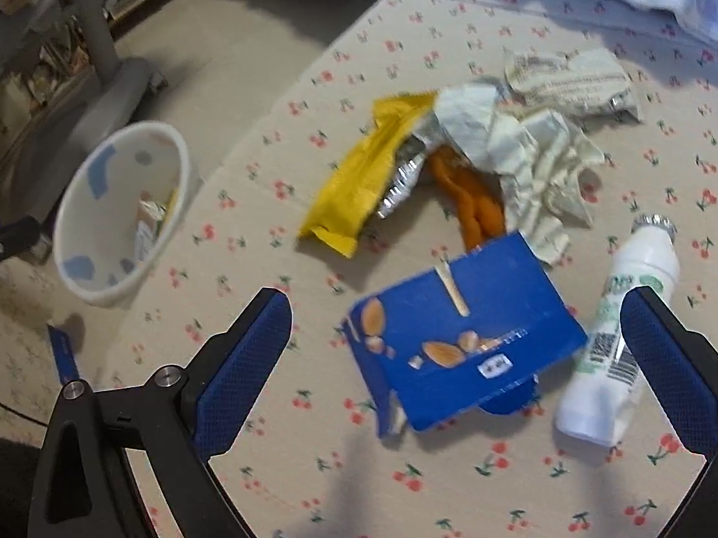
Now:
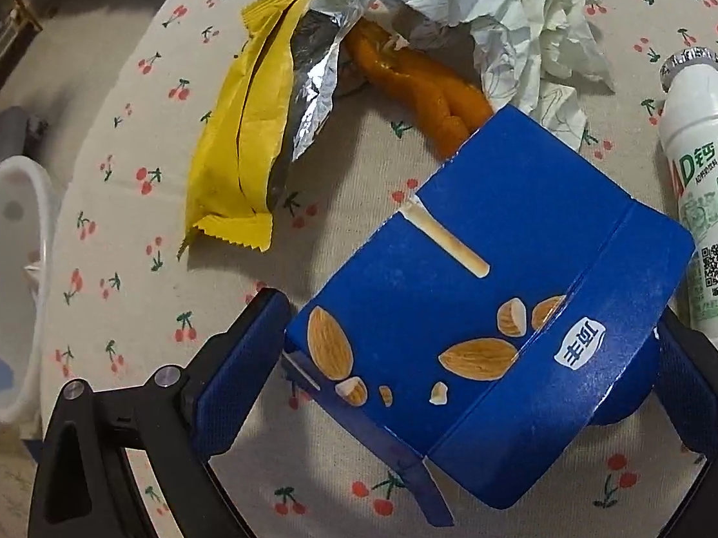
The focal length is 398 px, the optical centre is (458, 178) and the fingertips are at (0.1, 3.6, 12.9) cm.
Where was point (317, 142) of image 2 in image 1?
[395, 211]
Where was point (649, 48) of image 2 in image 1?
[633, 200]
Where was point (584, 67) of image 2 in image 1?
[571, 210]
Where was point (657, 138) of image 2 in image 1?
[607, 261]
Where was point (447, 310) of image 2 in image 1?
[439, 323]
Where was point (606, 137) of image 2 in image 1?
[571, 255]
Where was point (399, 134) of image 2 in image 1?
[446, 217]
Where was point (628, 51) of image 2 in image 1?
[615, 200]
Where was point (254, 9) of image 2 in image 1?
[381, 103]
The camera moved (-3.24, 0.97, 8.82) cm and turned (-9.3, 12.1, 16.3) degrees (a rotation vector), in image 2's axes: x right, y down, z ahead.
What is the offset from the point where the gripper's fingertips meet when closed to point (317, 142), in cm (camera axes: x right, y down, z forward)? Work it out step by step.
In image 1: (395, 211)
Lens distortion: too large to triangulate
Depth ≈ 13.7 cm
Right of the camera ≈ -5.1 cm
Down from the camera ≈ -1.3 cm
From the fingertips = (right, down, depth) − fingertips = (-5.1, -1.3, 13.7) − (0.1, 3.6, 12.9) = (-5.2, -4.9, 0.8) cm
Is that point where the fingertips would close? no
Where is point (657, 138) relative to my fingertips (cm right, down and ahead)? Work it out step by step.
In image 1: (607, 261)
Lens distortion: large, but it mostly cancels out here
Without the rotation = (607, 261) rotated by (9.3, -12.1, -16.3) degrees = (524, 163)
Shift in x = 524 − 657 = -133 px
Pixels from centre = 524 − 458 = 66 px
Depth = (focal length × move right − pixels from centre × move ahead) / shift = (398 × (-3.24) − 66 × 8.82) / (-133) = (-1289.52 − 582.12) / (-133) = -1871.64 / (-133) = 14.1 cm
Right of the camera ≈ 7.8 cm
Down from the camera ≈ -1.5 cm
From the fingertips = (right, down, depth) − fingertips = (7.8, -1.5, 14.1) − (0.1, 3.6, 12.9) = (7.7, -5.1, 1.2) cm
Is that point where the fingertips would close? no
